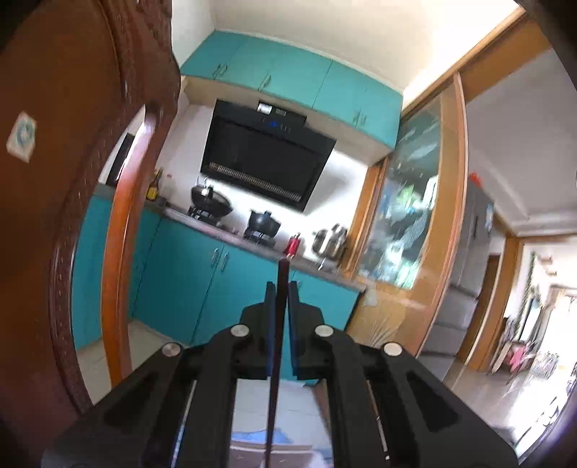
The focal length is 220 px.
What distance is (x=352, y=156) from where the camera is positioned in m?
1.432

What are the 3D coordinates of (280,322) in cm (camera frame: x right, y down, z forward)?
(0.1, 4.8, 11.2)

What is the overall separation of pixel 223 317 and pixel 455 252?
100.6cm

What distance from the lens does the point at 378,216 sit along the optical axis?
1.214 meters

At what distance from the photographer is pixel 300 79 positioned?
1096 millimetres

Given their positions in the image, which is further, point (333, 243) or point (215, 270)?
point (333, 243)

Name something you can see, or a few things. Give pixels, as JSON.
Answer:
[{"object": "thin red-brown chopstick", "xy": [280, 317]}]

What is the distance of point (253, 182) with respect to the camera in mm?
1366

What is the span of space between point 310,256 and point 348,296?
1.436 feet

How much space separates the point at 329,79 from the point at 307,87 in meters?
0.185

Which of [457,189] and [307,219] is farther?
[307,219]

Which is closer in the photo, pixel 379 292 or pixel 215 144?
pixel 379 292

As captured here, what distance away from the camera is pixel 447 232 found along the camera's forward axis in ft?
1.937

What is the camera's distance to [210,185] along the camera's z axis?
4.487 ft

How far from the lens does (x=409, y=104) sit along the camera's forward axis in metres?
1.048

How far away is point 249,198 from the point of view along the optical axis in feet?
4.575

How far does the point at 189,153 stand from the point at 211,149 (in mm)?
196

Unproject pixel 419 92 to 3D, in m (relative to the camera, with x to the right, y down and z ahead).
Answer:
(0.923, -0.930, 1.006)
